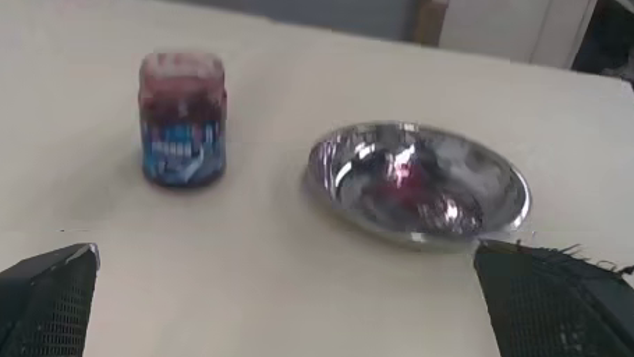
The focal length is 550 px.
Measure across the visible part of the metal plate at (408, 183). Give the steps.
True size ≈ 13.5 cm
Endpoints: (310, 159), (526, 213)
Size in pixels = √((526 - 310)² + (213 - 159)²) = 223 px
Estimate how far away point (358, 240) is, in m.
0.331
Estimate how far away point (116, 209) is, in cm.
34.9
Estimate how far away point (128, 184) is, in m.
0.372
